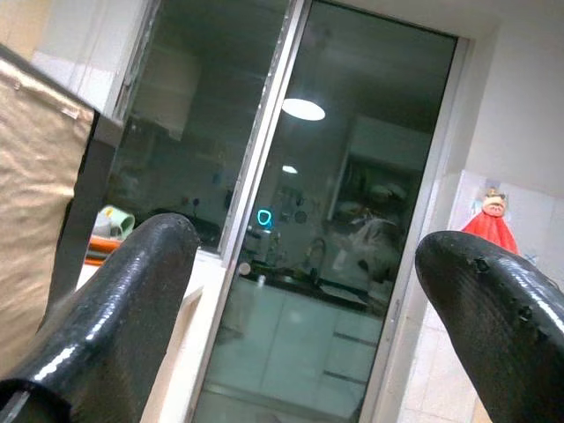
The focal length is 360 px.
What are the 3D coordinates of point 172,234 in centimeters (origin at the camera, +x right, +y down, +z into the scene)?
(-2.7, 0.7, 8.7)

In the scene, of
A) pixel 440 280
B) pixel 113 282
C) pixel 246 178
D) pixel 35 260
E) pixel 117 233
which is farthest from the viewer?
pixel 246 178

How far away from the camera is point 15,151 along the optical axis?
31.2 cm

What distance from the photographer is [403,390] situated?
3.611 ft

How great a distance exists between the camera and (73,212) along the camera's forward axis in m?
0.422

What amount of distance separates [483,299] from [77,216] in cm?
46.0

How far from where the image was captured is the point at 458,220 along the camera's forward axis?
1119 millimetres

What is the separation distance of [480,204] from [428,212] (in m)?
0.166

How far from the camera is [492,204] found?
3.618 ft

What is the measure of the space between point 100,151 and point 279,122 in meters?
0.878

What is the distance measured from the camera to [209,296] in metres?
1.111

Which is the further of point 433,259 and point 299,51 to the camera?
point 299,51

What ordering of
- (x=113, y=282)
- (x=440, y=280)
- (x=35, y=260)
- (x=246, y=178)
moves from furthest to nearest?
(x=246, y=178), (x=35, y=260), (x=440, y=280), (x=113, y=282)

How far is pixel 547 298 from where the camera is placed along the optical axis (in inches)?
2.47

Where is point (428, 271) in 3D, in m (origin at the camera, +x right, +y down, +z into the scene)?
(0.039, 0.017, 0.095)

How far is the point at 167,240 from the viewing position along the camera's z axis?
8.4 cm

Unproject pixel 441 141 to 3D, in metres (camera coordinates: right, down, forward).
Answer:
(0.554, -0.232, 1.250)

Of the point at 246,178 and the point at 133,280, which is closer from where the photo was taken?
the point at 133,280

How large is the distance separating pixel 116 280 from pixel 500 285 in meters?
0.072

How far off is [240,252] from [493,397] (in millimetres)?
1186

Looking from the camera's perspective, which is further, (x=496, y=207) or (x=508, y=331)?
(x=496, y=207)

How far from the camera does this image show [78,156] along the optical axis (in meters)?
0.408

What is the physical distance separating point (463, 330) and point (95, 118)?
0.458 metres
